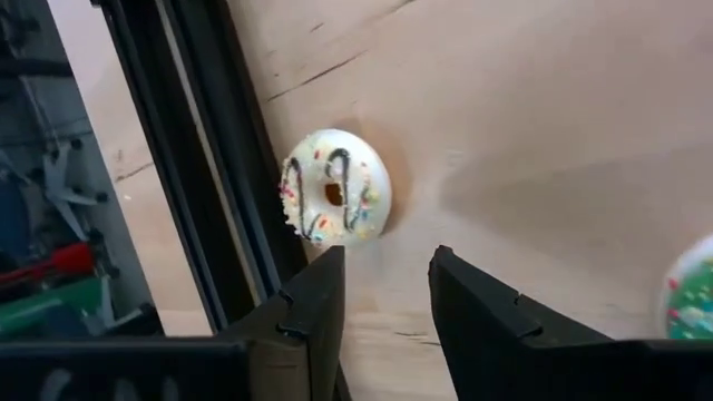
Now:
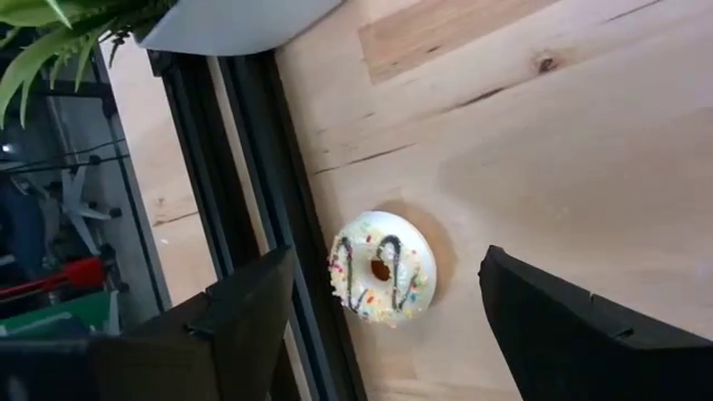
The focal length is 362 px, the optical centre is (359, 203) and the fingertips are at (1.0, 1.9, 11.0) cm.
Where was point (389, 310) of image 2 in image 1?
[341, 233]
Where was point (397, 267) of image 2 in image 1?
[346, 183]
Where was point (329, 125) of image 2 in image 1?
[277, 45]
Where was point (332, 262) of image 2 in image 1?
[283, 188]
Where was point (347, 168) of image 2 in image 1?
[298, 90]
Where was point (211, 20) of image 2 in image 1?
out of view
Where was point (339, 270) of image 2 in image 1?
[290, 195]
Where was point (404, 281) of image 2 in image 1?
[355, 196]
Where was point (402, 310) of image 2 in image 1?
[354, 229]
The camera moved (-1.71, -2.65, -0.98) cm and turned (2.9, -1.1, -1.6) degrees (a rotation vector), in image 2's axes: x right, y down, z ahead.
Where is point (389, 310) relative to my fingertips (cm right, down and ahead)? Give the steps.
Same point in image 1: (341, 233)
Lens distortion: small
Without the rotation = (341, 233) rotated by (-2.9, 1.1, 1.6) degrees = (347, 251)
Disparity in y = 251 - 310 = -59 px
Pixels from centre = 251 - 203 = 48 px
Depth = (focal length * move down - pixels from centre * move ahead) / disparity = (362 * (-2.65) - 48 * (-0.98)) / (-59) = (-959.3 - (-47.04)) / (-59) = -912.26 / (-59) = 15.5 cm
Right of the camera = (x - centre x) * depth / focal length = (389 - 359) * 15.5 / 362 = 1.3 cm
Down from the camera = (y - centre y) * depth / focal length = (310 - 203) * 15.5 / 362 = 4.6 cm
Offset = (right, down, depth) - fingertips = (1.3, 4.6, 15.5) - (1.0, 1.9, 11.0) = (0.3, 2.7, 4.5) cm
Would the fingertips close on that exact spot? no
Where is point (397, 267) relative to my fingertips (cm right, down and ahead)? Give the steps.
Same point in image 1: (346, 183)
Lens distortion: small
Without the rotation = (346, 183) rotated by (-2.9, 1.1, 1.6) degrees = (353, 201)
Disparity in y = 201 - 267 = -66 px
Pixels from centre = 201 - 203 = -2 px
Depth = (focal length * move down - pixels from centre * move ahead) / disparity = (362 * (-2.65) - (-2) * (-0.98)) / (-66) = (-959.3 - 1.96) / (-66) = -961.26 / (-66) = 14.6 cm
Right of the camera = (x - centre x) * depth / focal length = (397 - 359) * 14.6 / 362 = 1.5 cm
Down from the camera = (y - centre y) * depth / focal length = (267 - 203) * 14.6 / 362 = 2.6 cm
Offset = (right, down, depth) - fingertips = (1.5, 2.6, 14.6) - (1.0, 1.9, 11.0) = (0.5, 0.7, 3.6) cm
Would the fingertips close on that exact spot? no
